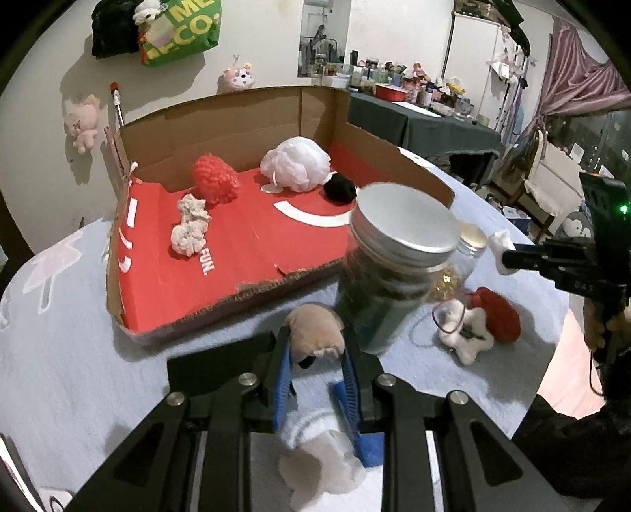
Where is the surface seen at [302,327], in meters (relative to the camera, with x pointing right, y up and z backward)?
(-0.007, -0.028, -0.124)

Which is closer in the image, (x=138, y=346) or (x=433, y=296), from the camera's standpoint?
(x=138, y=346)

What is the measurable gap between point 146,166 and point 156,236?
0.450 ft

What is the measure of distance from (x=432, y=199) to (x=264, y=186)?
269 millimetres

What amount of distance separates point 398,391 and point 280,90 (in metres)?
0.396

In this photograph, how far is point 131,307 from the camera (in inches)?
6.18

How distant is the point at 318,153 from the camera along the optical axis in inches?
11.96

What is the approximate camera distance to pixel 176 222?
27.3cm

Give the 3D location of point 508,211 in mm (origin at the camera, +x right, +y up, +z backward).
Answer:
(1612, 522, -1501)

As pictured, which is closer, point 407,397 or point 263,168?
point 407,397

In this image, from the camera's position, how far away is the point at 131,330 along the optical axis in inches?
5.27

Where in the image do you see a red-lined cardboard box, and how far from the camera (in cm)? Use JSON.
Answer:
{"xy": [245, 244], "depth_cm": 25.3}

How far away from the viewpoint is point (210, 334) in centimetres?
18.8

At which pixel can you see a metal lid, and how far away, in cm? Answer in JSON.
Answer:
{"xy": [409, 220], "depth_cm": 10.5}

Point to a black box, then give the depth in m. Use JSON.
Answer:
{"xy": [213, 362], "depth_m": 0.115}

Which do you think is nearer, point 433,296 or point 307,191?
point 433,296

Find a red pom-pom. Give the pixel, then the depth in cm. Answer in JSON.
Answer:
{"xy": [215, 182], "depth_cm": 26.9}

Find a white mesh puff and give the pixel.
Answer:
(296, 163)

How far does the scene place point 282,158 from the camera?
297mm

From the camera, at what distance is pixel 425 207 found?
0.115 metres

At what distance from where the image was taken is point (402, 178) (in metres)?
0.306

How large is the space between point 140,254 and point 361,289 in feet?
0.725

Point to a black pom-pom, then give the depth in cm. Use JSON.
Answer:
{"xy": [338, 188], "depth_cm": 30.2}
